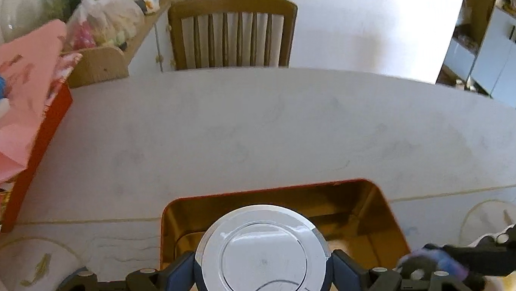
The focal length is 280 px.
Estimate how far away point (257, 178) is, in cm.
31.5
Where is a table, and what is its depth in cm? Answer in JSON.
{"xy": [266, 124], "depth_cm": 37.7}
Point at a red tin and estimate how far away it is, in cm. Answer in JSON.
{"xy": [380, 200], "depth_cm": 22.6}
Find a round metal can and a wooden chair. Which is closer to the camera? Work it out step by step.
Round metal can: at (262, 272), depth ≈ 13.2 cm
Wooden chair: at (234, 2), depth ≈ 83.2 cm
Comparison: 13.2 < 83.2
Answer: round metal can
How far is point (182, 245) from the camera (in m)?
0.244
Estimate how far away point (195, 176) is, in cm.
31.2
